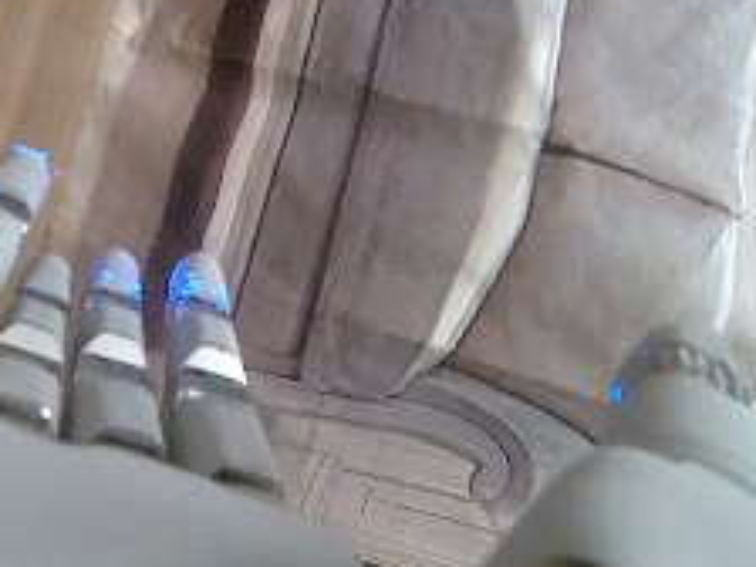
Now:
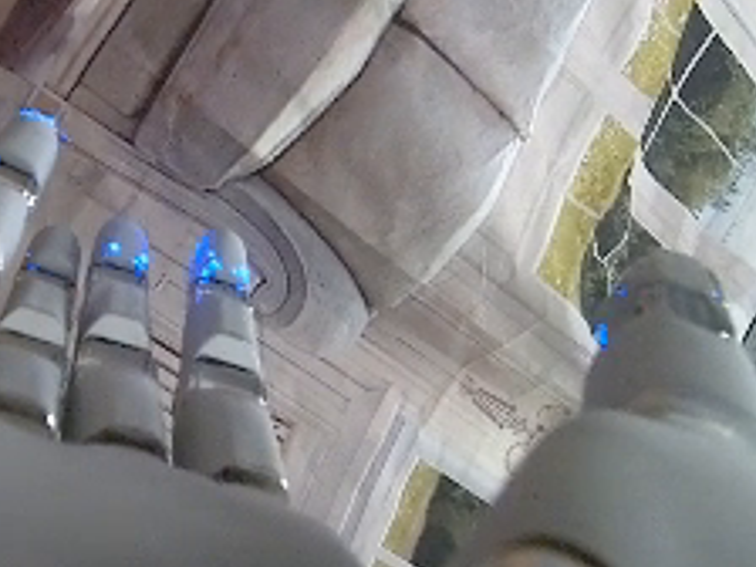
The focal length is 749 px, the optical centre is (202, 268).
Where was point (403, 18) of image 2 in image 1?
[553, 144]
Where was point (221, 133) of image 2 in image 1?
[389, 338]
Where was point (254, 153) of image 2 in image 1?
[432, 345]
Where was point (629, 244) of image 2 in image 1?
out of view
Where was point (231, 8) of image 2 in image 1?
[361, 204]
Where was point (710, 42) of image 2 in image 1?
out of view
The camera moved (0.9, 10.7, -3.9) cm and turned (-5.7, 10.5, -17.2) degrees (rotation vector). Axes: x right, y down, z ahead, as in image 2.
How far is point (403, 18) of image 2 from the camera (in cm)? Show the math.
In image 1: (553, 144)
Lens distortion: small, but non-square pixels can throw off triangulation
Depth ≈ 56.7 cm
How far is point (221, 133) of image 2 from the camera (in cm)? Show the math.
In image 1: (389, 338)
Lens distortion: small, but non-square pixels can throw off triangulation
Depth ≈ 55.5 cm
